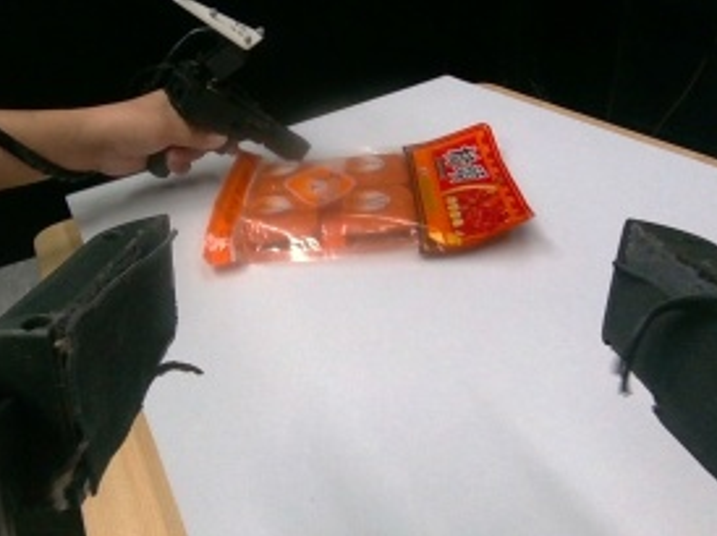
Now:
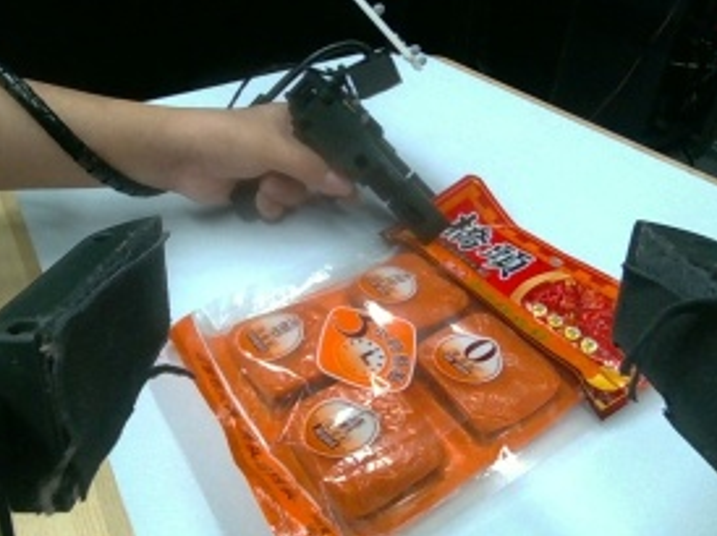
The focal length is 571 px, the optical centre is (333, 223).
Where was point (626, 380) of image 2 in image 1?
hidden
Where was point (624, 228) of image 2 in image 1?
hidden
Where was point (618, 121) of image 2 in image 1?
[688, 128]
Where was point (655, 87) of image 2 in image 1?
out of view
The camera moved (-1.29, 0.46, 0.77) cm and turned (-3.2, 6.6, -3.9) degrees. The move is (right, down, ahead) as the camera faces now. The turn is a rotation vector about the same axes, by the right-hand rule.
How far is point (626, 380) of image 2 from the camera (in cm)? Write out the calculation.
Match in image 1: hidden, so can't triangulate
Depth ≈ 29.3 cm
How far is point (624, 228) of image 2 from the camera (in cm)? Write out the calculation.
Match in image 1: hidden, so can't triangulate
Depth ≈ 42.5 cm
